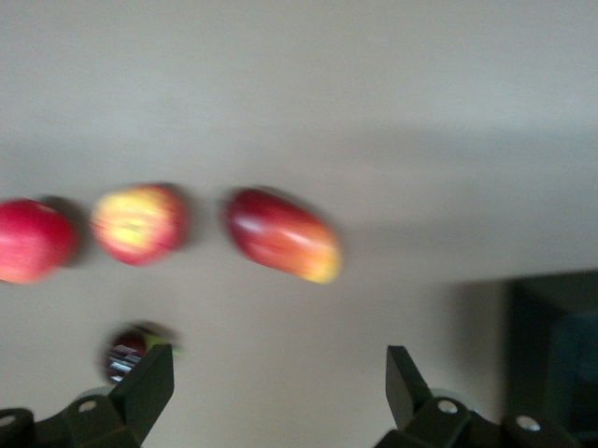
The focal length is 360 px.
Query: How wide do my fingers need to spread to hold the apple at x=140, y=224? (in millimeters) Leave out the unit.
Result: 89
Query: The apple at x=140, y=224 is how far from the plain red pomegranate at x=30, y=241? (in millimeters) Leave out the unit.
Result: 103
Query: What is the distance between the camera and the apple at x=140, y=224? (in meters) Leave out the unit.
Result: 0.317
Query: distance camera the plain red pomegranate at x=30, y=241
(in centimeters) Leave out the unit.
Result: 32.2
